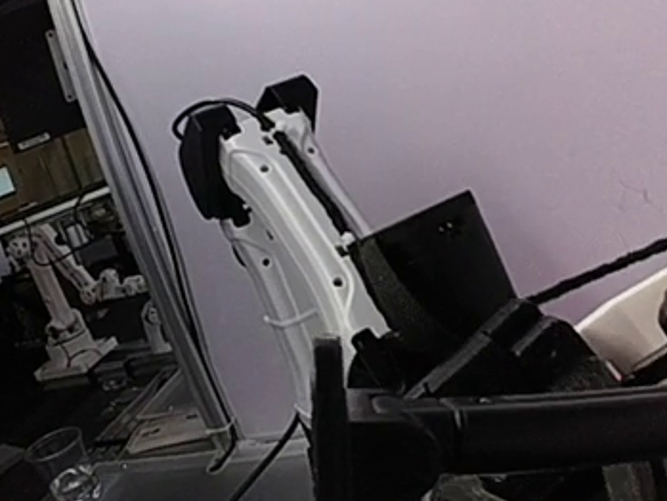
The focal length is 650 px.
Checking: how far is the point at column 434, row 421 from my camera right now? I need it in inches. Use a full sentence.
Measured from the camera, the point at column 434, row 421 is 3.9 in away.
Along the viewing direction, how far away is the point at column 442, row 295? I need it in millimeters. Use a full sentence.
In camera coordinates, the point at column 442, row 295 has a depth of 268 mm.
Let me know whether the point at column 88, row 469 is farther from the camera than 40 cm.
Yes.
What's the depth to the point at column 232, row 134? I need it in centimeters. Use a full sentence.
The point at column 232, row 134 appears at a camera distance of 42.8 cm.
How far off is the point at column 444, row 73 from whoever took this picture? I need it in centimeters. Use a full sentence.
The distance between the lens and the point at column 444, row 73 is 67.9 cm.
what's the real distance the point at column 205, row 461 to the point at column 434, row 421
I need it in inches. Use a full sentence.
Measured point to point, the point at column 205, row 461 and the point at column 434, row 421 are 31.8 in apart.
